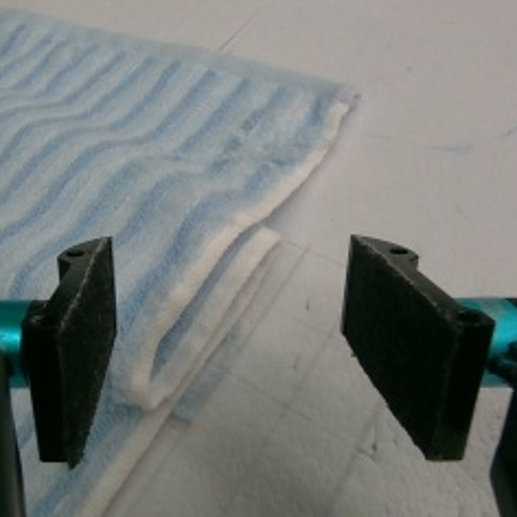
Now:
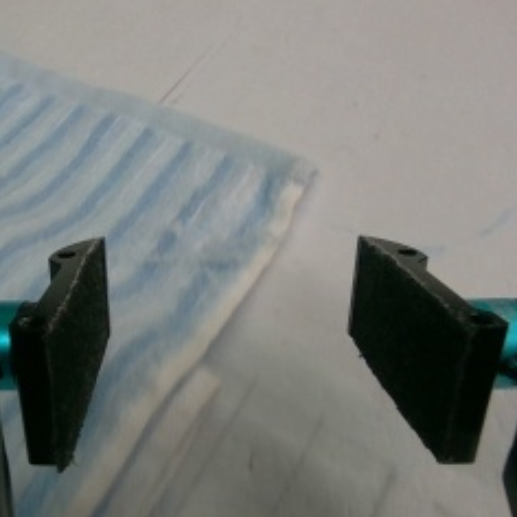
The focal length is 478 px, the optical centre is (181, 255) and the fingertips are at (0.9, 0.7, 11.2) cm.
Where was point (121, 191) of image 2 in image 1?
[189, 116]
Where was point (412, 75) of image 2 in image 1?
[442, 21]
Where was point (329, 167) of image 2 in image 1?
[370, 91]
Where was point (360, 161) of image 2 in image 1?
[397, 85]
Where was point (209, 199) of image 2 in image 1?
[267, 117]
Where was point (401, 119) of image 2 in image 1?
[432, 54]
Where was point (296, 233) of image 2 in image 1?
[342, 140]
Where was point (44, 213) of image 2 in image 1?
[124, 135]
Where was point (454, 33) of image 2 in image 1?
out of view
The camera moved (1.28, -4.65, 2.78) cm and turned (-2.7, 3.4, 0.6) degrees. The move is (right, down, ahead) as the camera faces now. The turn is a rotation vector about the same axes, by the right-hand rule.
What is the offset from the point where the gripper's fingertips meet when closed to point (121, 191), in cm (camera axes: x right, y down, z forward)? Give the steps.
Same point in image 1: (189, 116)
Lens distortion: small
Corrected for the turn = (189, 116) rotated by (2.7, -3.4, -0.6) degrees = (159, 91)
Shift in y = 91 - 191 = -100 px
Pixels from centre = 91 - 255 = -164 px
Depth = (focal length × move down - pixels from centre × move ahead) / shift = (478 × (-4.65) - (-164) × 2.78) / (-100) = (-2222.7 - (-455.92)) / (-100) = -1766.78 / (-100) = 17.7 cm
Right of the camera = (x - centre x) × depth / focal length = (121 - 181) × 17.7 / 478 = -2.2 cm
Down from the camera = (y - centre y) × depth / focal length = (191 - 255) × 17.7 / 478 = -2.4 cm
Offset = (right, down, depth) - fingertips = (-2.2, -2.4, 17.7) - (0.9, 0.7, 11.2) = (-3.1, -3.1, 6.5) cm
Between the fingers? no
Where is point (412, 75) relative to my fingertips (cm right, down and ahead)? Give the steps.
Same point in image 1: (442, 21)
Lens distortion: small
Corrected for the turn = (442, 21) rotated by (2.7, -3.4, -0.6) degrees = (410, -3)
Shift in y = -3 - 75 = -78 px
Pixels from centre = -3 - 255 = -258 px
Depth = (focal length × move down - pixels from centre × move ahead) / shift = (478 × (-4.65) - (-258) × 2.78) / (-78) = (-2222.7 - (-717.24)) / (-78) = -1505.46 / (-78) = 19.3 cm
Right of the camera = (x - centre x) × depth / focal length = (412 - 181) × 19.3 / 478 = 9.3 cm
Down from the camera = (y - centre y) × depth / focal length = (75 - 255) × 19.3 / 478 = -7.3 cm
Offset = (right, down, depth) - fingertips = (9.3, -7.3, 19.3) - (0.9, 0.7, 11.2) = (8.4, -8.0, 8.1) cm
Between the fingers? no
